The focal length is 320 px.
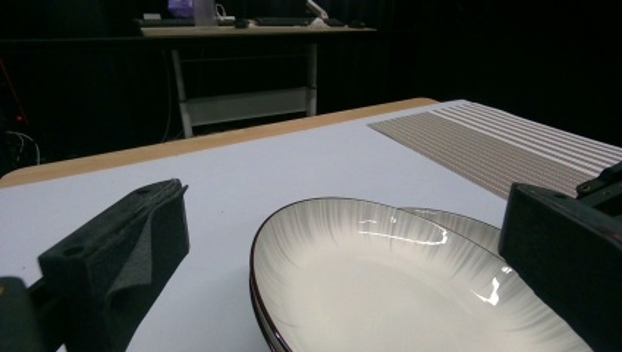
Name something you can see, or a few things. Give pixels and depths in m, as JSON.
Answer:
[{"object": "top plate", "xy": [382, 292], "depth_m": 0.229}]

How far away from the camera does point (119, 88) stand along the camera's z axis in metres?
1.416

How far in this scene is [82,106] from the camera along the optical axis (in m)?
1.441

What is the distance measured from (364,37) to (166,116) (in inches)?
42.83

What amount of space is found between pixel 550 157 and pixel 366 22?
4.147 ft

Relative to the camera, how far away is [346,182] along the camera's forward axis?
38.2 cm

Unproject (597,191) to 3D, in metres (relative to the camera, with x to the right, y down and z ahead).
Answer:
(0.188, 0.010, 0.208)

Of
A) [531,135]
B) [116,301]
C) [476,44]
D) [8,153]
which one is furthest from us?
[8,153]

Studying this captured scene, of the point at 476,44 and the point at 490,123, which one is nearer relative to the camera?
the point at 490,123

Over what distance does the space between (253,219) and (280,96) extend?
1.628 m

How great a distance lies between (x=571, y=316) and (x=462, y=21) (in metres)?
1.276

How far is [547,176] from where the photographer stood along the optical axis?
1.316ft

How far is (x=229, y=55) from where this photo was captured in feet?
5.367

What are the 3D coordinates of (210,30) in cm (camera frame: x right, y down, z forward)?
(-35.8, -52.0, 112.4)

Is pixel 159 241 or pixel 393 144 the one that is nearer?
pixel 159 241

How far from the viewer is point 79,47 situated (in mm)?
888

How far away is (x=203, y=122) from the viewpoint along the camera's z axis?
1.718 metres

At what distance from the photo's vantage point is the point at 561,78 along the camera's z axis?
0.821m
